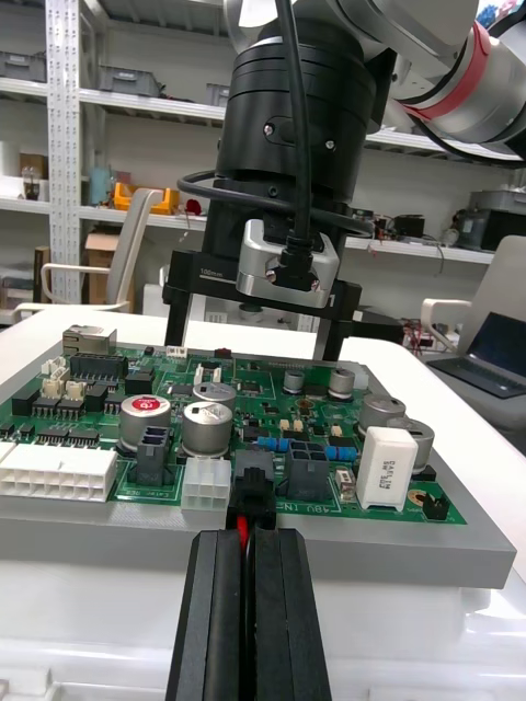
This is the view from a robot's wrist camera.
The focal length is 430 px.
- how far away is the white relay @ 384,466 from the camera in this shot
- 13.4 cm
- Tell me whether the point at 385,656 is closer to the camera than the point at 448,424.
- yes
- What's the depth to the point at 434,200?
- 288.7 cm
